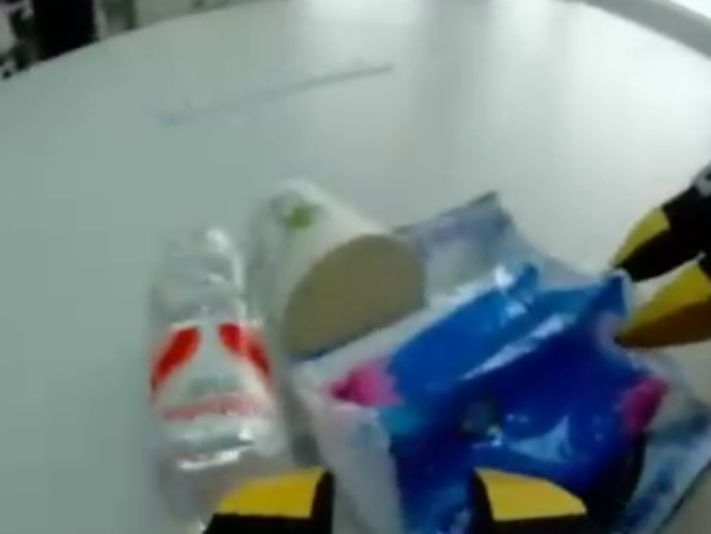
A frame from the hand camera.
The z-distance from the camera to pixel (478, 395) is 14.2 centimeters.
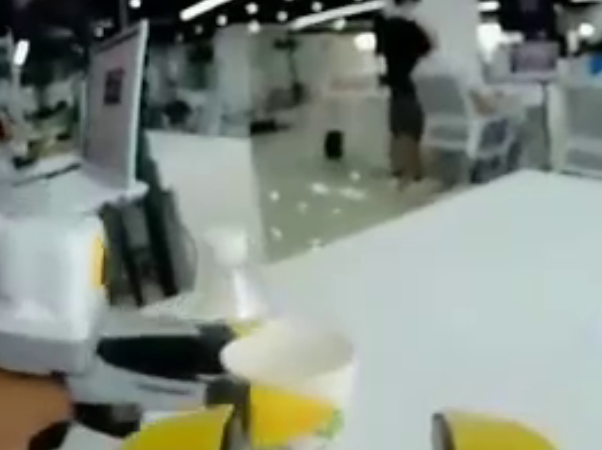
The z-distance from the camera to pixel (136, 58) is 65.9 centimeters.
